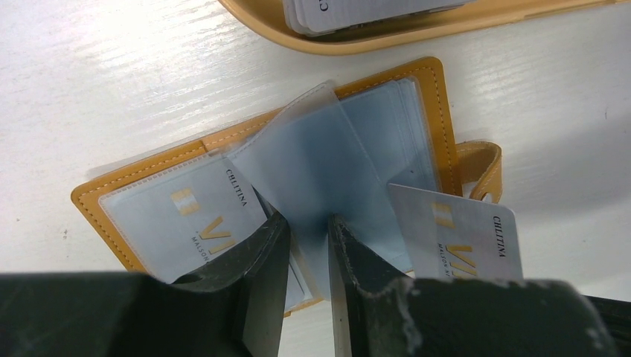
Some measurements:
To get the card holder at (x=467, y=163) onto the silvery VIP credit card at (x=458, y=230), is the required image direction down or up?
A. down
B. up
A. down
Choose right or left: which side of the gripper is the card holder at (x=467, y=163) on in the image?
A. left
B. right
B. right
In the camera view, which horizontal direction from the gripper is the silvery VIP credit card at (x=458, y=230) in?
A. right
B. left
A. right
